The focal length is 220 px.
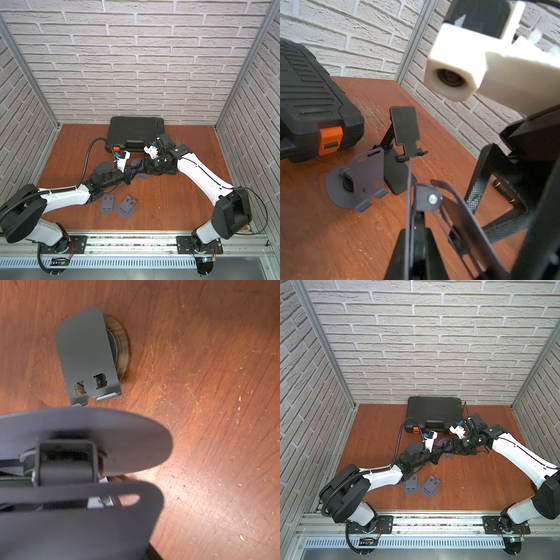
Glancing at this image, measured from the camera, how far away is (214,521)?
9.91 inches

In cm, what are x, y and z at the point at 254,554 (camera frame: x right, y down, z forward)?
(9.7, 11.6, 24.4)

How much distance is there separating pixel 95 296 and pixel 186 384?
141 mm

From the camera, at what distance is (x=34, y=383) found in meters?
0.32

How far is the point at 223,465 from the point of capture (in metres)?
0.24

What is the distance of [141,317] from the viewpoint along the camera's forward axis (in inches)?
9.72

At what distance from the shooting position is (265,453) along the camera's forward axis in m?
0.23

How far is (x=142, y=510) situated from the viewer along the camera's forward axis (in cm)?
6.9

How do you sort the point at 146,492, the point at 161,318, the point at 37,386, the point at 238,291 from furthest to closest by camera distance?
the point at 37,386 > the point at 161,318 > the point at 238,291 > the point at 146,492

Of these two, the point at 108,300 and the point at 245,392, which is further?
the point at 108,300

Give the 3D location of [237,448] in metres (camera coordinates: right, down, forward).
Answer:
(0.081, 0.024, 0.236)

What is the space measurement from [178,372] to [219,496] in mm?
120

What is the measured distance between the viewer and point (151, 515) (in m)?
0.07

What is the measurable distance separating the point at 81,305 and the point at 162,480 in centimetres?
21.8

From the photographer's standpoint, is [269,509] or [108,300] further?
[108,300]

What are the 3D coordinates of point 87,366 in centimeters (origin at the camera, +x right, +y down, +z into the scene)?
(-6.1, -5.8, 25.0)

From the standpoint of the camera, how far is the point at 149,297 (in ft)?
0.79

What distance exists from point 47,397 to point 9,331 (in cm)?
13.0

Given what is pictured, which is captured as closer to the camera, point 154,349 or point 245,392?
point 245,392

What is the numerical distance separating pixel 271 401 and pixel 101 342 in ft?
0.51

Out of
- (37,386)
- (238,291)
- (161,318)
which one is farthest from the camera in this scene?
(37,386)

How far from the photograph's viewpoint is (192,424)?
0.25 meters

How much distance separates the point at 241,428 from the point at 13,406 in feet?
1.07
